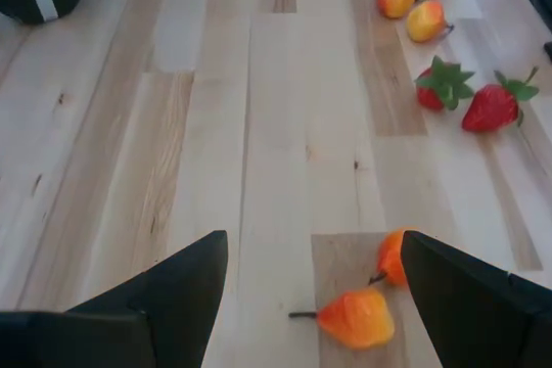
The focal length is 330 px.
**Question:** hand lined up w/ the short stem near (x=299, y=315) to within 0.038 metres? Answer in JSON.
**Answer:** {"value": false}

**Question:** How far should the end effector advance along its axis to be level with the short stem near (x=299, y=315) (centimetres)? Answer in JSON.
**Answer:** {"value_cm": 4.7}

